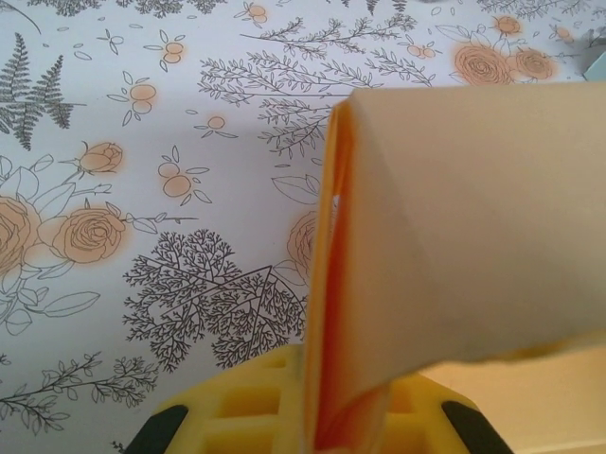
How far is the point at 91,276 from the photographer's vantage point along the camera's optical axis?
15.3cm

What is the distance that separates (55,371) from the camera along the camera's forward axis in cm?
13.7

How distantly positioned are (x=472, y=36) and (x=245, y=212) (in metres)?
0.21

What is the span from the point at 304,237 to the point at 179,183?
65 mm

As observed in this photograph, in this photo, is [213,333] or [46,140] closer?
[213,333]

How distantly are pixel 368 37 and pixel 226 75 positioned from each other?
9.9cm

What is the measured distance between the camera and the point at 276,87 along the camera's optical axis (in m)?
0.21

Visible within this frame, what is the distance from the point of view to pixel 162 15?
0.22m

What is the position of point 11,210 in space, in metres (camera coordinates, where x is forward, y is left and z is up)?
(0.159, 0.128, 0.007)

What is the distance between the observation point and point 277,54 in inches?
8.72

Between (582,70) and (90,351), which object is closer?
(90,351)

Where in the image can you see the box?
(473, 218)

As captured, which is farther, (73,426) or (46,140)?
(46,140)

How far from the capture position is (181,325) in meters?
0.15

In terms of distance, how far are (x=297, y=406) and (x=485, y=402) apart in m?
0.09

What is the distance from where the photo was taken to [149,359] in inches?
5.64

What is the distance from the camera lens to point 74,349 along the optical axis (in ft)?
0.46

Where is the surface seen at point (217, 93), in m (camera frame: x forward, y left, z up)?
(0.203, 0.049, 0.074)
